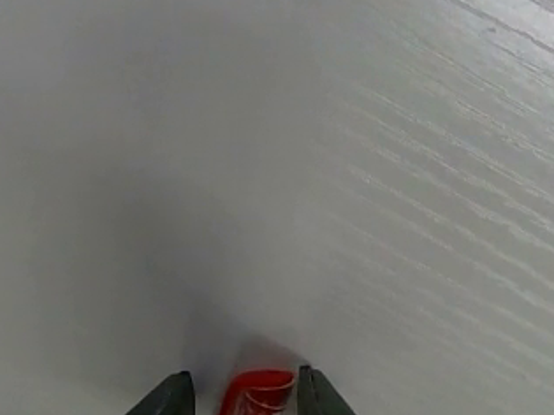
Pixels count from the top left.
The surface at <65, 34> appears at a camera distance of 13 cm.
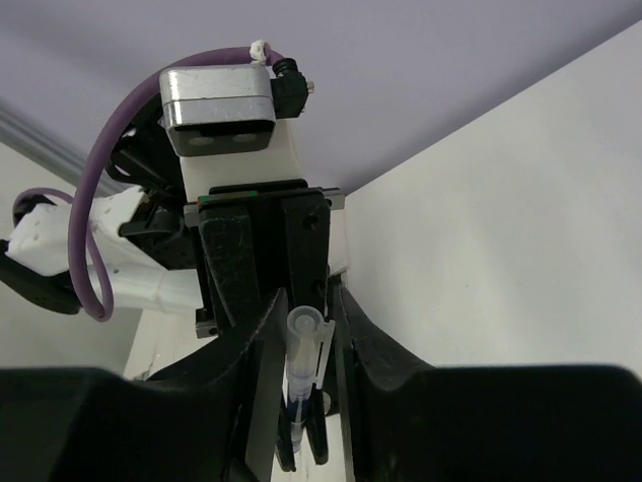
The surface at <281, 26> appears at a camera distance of 52 cm.
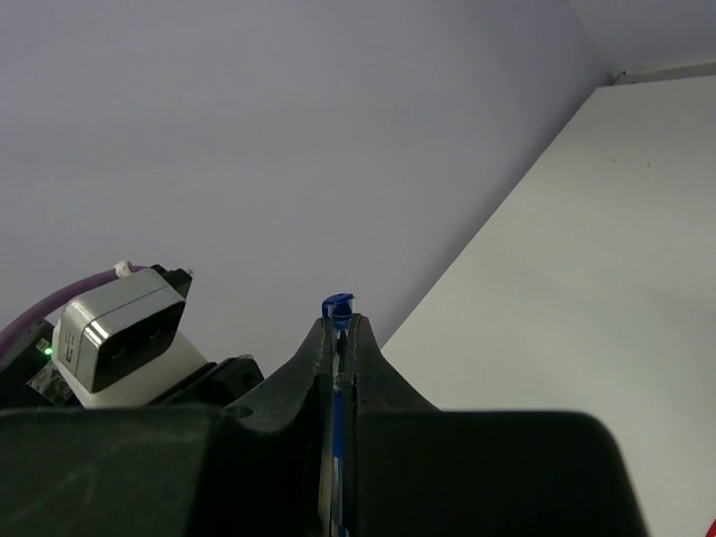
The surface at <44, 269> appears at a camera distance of 53 cm.
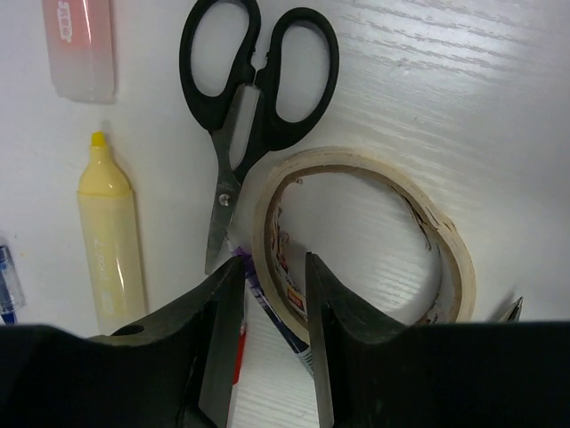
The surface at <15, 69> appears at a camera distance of 15 cm.
